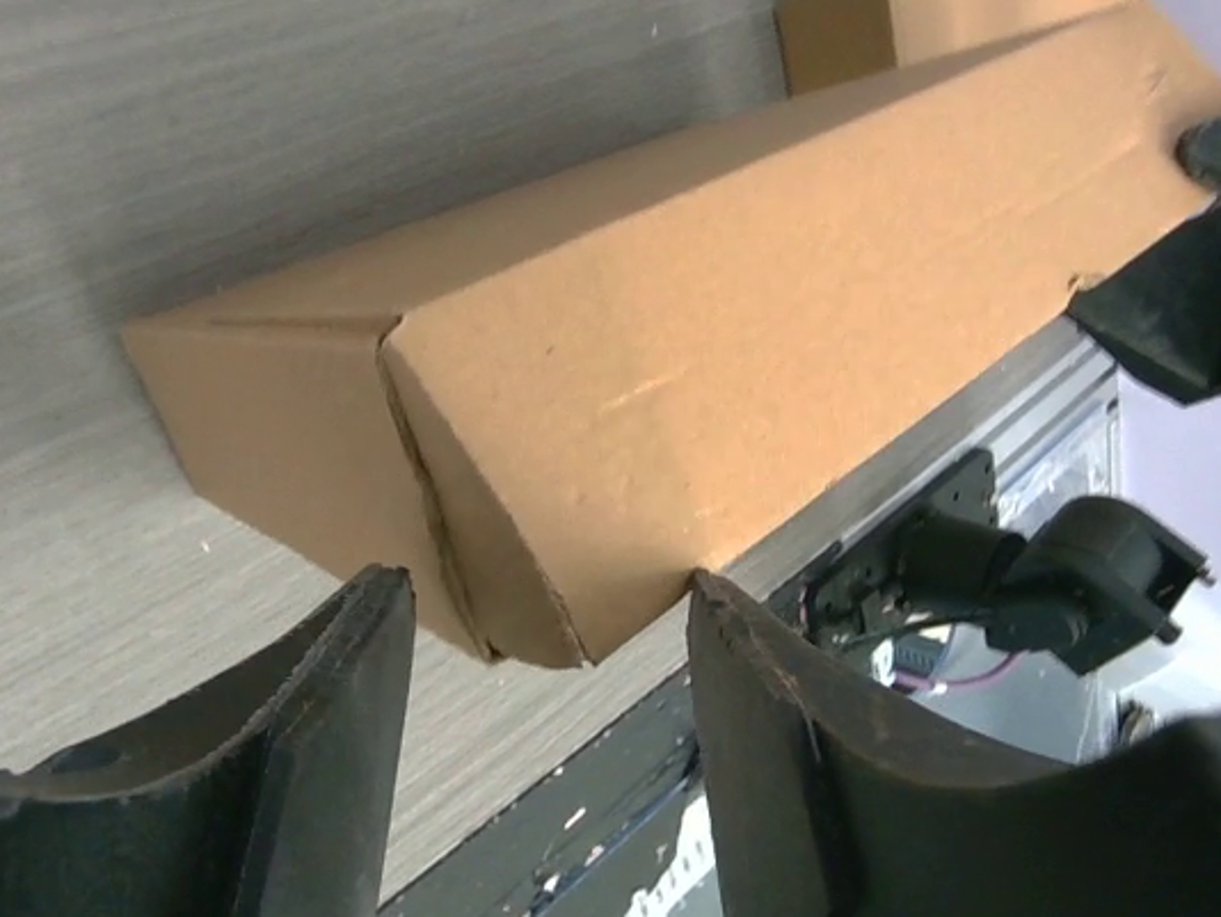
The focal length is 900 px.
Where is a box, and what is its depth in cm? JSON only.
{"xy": [552, 396], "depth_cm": 14.3}
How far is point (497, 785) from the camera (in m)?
0.396
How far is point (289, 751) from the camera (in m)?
0.077
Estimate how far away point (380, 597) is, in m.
0.123
